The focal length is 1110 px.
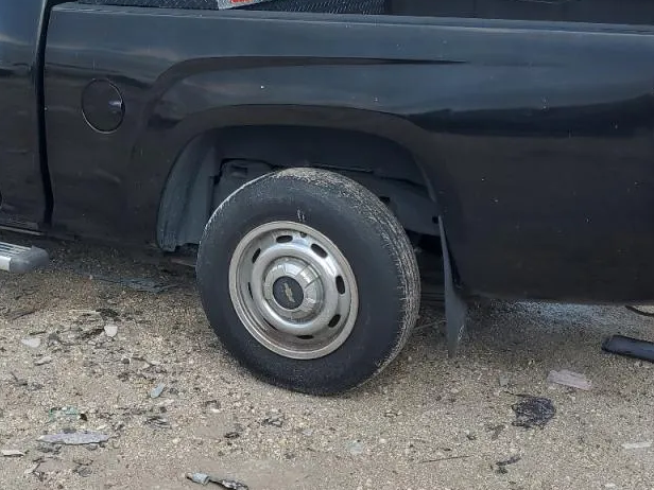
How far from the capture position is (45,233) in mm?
4302

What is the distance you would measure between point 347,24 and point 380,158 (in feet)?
1.74

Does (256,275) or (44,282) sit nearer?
(256,275)

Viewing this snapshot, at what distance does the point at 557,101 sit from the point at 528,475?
115cm

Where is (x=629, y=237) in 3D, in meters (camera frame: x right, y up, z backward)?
(0.90, 0.03, -3.45)

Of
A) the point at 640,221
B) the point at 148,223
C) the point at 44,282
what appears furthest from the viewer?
the point at 44,282

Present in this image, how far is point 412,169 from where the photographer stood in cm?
383

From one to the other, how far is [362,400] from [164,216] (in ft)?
3.19

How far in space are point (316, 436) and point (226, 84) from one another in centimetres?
121

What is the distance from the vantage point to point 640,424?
3913 mm

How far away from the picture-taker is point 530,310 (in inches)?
192

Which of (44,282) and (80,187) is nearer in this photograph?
(80,187)

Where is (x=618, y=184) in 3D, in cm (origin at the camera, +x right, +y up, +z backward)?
(85, 19, -338)

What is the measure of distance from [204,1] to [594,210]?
147 centimetres

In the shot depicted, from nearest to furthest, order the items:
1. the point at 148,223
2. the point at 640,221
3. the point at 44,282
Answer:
the point at 640,221, the point at 148,223, the point at 44,282

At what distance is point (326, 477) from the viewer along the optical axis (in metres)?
3.49

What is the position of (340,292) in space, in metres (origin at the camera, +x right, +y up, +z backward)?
(0.04, -0.16, -3.79)

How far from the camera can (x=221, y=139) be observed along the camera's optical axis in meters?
4.01

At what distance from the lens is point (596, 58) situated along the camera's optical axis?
10.9 feet

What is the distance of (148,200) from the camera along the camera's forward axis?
13.2ft

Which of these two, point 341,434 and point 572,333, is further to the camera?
point 572,333

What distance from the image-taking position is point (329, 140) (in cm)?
394

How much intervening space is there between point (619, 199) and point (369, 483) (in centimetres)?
113
